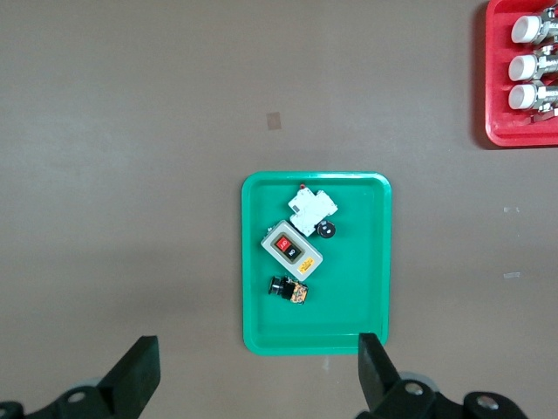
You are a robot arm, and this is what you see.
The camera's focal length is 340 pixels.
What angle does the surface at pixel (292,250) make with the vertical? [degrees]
85°
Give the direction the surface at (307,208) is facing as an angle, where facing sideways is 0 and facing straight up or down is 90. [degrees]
83°
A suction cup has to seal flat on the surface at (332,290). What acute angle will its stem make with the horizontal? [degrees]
90°
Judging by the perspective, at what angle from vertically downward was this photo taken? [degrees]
4°
